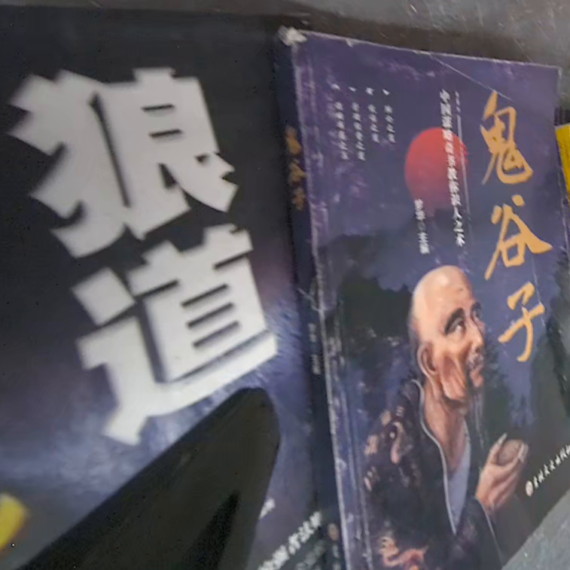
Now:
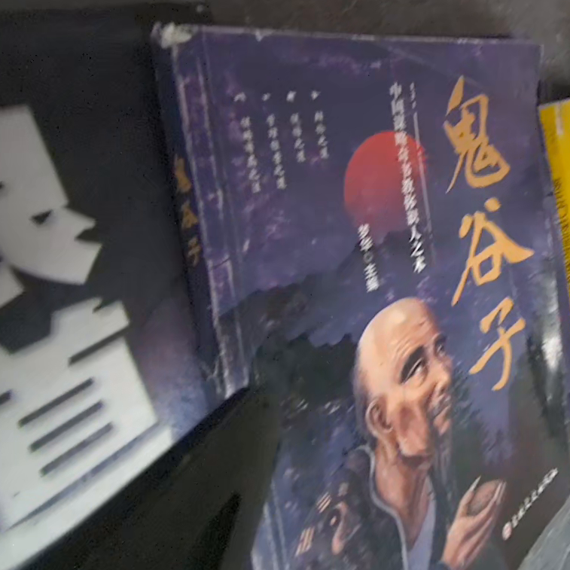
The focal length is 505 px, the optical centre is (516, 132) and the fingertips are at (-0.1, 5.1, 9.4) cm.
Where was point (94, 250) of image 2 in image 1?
[232, 188]
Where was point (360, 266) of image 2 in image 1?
[415, 232]
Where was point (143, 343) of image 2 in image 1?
[259, 265]
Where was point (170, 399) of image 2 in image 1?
[275, 313]
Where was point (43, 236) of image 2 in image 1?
[202, 171]
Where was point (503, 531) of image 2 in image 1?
[526, 487]
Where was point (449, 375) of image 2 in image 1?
[482, 338]
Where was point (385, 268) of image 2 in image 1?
[433, 237]
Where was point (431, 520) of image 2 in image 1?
[467, 459]
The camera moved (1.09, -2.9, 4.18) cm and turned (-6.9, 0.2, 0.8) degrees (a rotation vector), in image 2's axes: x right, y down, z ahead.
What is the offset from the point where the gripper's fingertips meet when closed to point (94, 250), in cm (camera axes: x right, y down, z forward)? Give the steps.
Same point in image 1: (232, 188)
Lens distortion: small
Corrected for the turn = (232, 188) rotated by (6.9, -0.2, -0.8) degrees = (232, 131)
Shift in x = 232 − 94 = 138 px
Pixels from centre = 232 − 516 = -284 px
Depth = (focal length × move right − pixels from centre × move ahead) / shift = (505 × 1.09 − (-284) × 4.18) / 138 = (550.45 − (-1187.12)) / 138 = 1737.57 / 138 = 12.6 cm
Right of the camera ≈ -10.6 cm
Down from the camera ≈ 2.8 cm
Offset = (right, down, depth) − fingertips = (-10.6, 2.8, 12.6) − (-0.1, 5.1, 9.4) = (-10.5, -2.3, 3.2) cm
Between the fingers? no
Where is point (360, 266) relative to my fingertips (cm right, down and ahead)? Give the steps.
Same point in image 1: (415, 232)
Lens distortion: small
Corrected for the turn = (415, 232) rotated by (6.9, -0.2, -0.8) degrees = (416, 171)
Shift in y = 171 − 266 = -95 px
Pixels from centre = 171 − 132 = 39 px
Depth = (focal length × move down − pixels from centre × move ahead) / shift = (505 × (-2.9) − 39 × 4.18) / (-95) = (-1464.5 − 163.02) / (-95) = -1627.52 / (-95) = 17.1 cm
Right of the camera ≈ -5.3 cm
Down from the camera ≈ 4.3 cm
Offset = (right, down, depth) − fingertips = (-5.3, 4.3, 17.1) − (-0.1, 5.1, 9.4) = (-5.2, -0.8, 7.7) cm
Between the fingers? no
